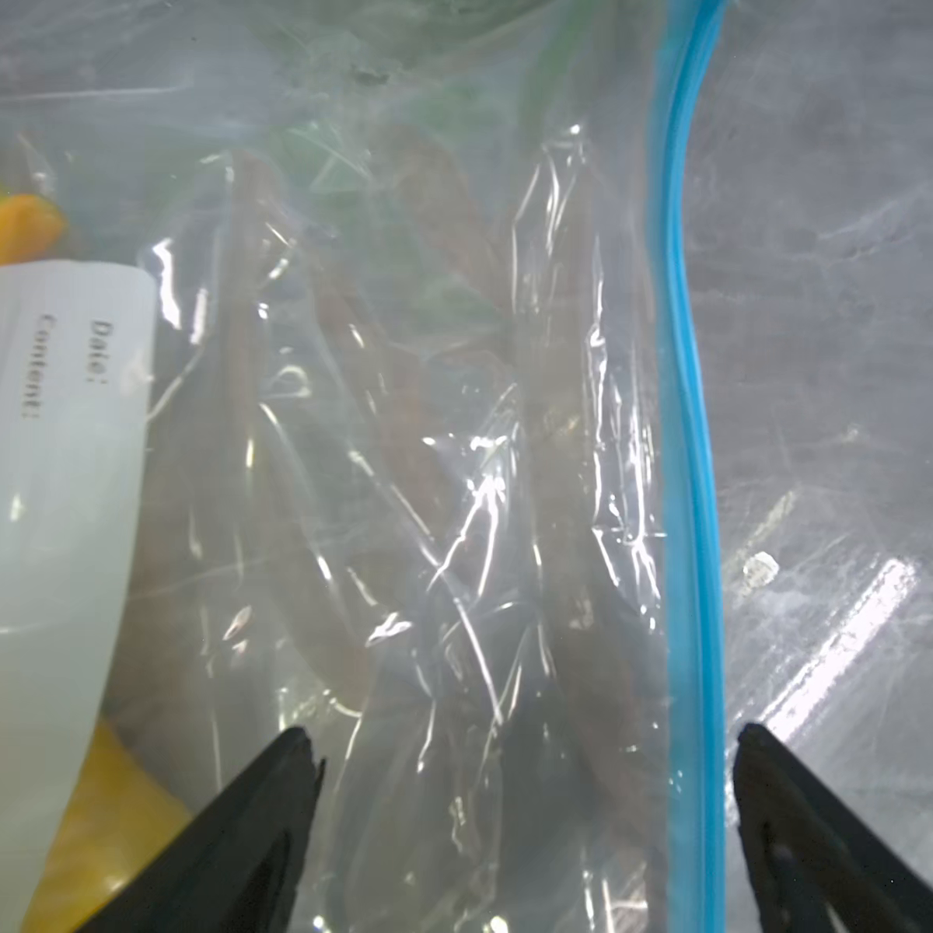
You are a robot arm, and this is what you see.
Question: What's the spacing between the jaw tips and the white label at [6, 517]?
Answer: Around 11.3 cm.

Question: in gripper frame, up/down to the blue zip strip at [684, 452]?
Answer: 2.5 cm up.

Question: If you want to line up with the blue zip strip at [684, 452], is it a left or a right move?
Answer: Right.

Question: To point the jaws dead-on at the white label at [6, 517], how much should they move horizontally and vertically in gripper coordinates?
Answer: 10.5 cm left, 3.0 cm up.

